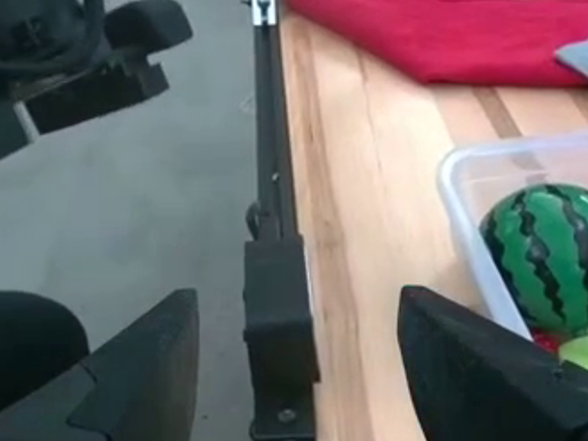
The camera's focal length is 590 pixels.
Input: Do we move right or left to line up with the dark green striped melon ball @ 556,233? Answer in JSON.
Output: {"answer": "right"}
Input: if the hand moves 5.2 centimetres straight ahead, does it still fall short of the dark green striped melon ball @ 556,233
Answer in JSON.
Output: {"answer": true}
